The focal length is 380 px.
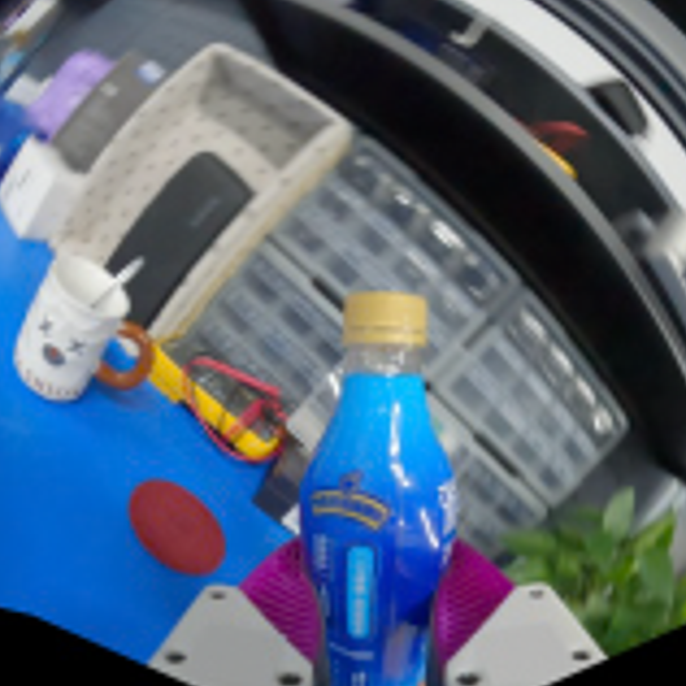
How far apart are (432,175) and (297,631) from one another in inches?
24.58

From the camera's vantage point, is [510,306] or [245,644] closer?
[245,644]

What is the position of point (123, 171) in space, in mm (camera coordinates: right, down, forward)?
(-314, -250, 428)

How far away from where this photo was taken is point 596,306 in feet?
1.391

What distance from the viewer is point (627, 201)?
451 millimetres

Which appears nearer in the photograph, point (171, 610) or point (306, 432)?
point (171, 610)

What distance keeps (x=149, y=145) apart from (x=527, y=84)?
1.831 ft

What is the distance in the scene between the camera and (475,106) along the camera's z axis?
304 mm

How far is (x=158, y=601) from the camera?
7.09 inches

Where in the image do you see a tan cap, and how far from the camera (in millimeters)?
(388,327), 108 millimeters

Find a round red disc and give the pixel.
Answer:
(180, 527)

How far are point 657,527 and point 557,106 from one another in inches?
24.05

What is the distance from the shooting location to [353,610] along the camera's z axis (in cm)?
9.2

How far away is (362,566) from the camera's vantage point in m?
0.093

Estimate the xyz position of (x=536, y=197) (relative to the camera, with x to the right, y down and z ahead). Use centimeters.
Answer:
(20.7, -16.6, 35.7)

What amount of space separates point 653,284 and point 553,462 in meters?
0.294

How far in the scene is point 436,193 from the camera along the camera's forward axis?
1.939 ft

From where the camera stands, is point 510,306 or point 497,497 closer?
point 510,306

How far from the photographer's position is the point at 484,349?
1.508 feet
